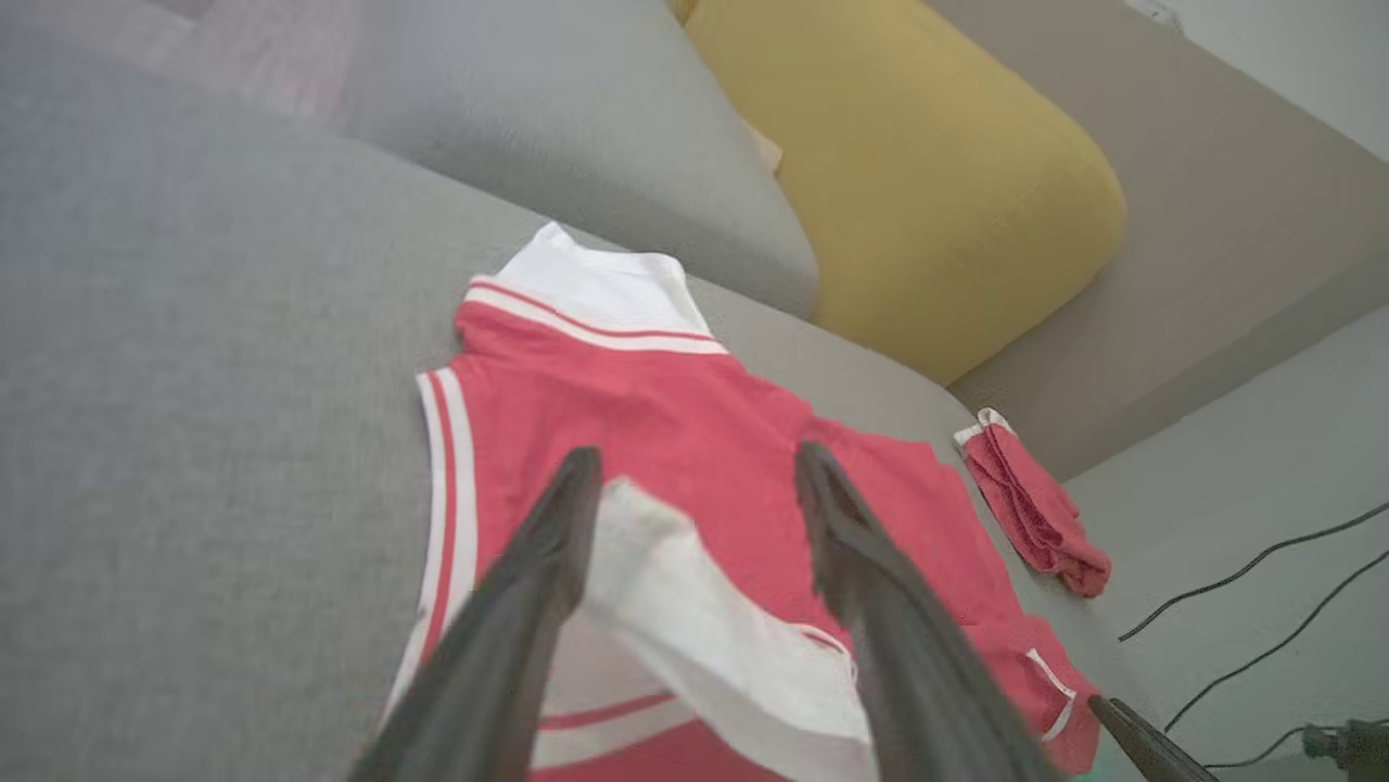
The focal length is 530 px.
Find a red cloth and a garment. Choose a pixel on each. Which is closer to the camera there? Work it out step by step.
Red cloth: pixel (1034, 508), depth ≈ 46.0 cm
Garment: pixel (595, 365), depth ≈ 25.3 cm
Compare the depths: 25.3 < 46.0
Closer to the camera: garment
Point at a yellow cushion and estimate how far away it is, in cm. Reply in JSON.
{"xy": [947, 180], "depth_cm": 70.1}
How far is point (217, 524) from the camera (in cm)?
14.0
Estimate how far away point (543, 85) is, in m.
0.52
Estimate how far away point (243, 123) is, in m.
0.24
